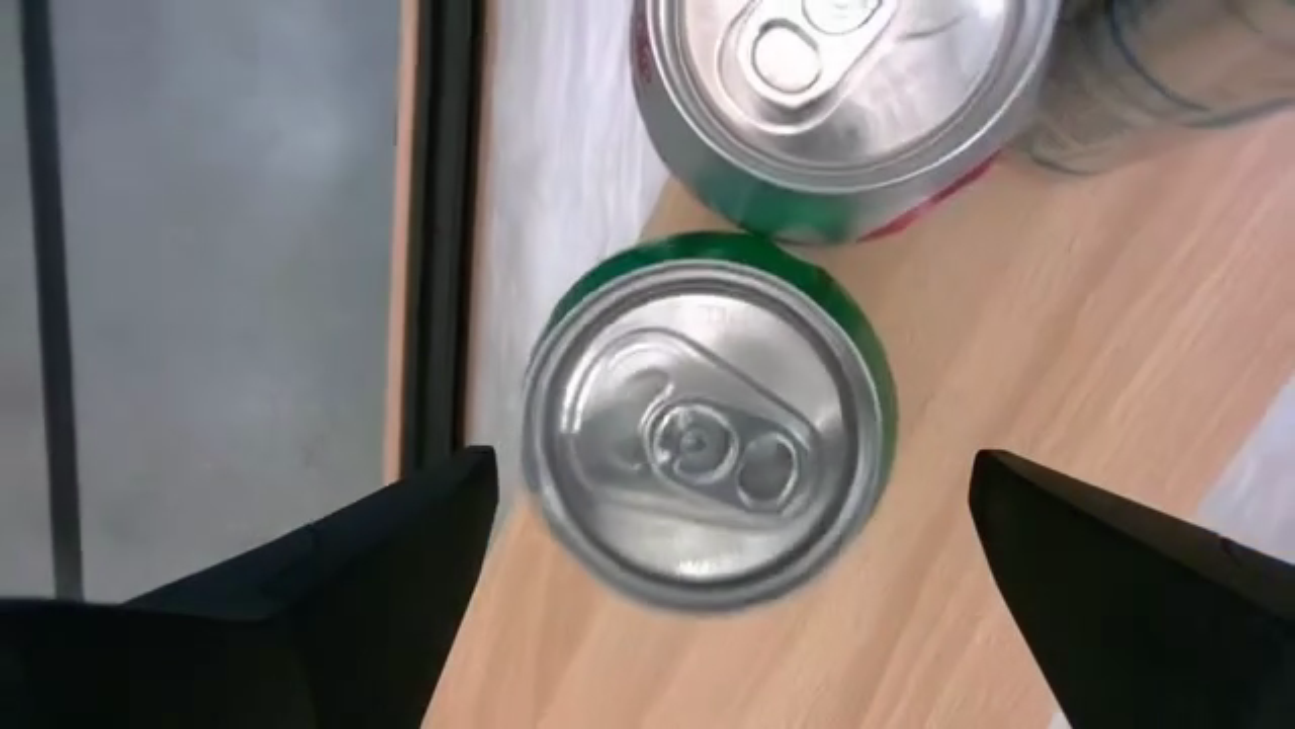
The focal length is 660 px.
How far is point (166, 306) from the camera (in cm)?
125.4
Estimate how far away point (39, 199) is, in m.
1.260
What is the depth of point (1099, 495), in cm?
8.6
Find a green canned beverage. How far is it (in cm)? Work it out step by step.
Location: (709, 428)
Endpoints: (709, 233), (709, 610)
Size in pixels = 610 - 233 = 377 px
Physical size ≈ 5.7 cm
Depth = focal length · physical size / size in pixels = 660 · 5.7 / 377 = 10.0 cm
